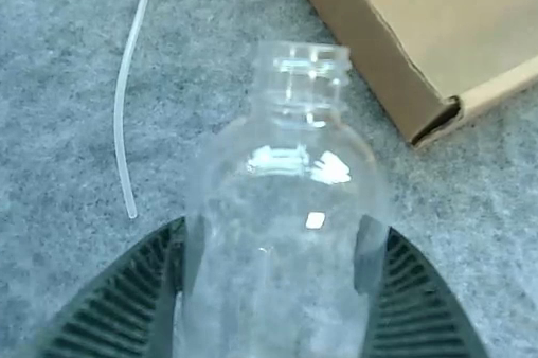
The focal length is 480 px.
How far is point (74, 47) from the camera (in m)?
0.191
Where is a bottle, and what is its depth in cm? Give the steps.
Position in the image: (285, 249)
Edges: (188, 214), (386, 231)
Size in the image = √((386 − 188)² + (231 − 214)²) = 199 px
Actual size ≈ 4.6 cm
Depth = focal length × actual size / size in the image = 480 × 4.6 / 199 = 11.1 cm
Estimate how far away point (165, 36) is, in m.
0.193
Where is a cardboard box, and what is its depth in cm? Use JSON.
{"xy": [452, 2], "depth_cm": 19.9}
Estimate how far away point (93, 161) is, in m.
0.176
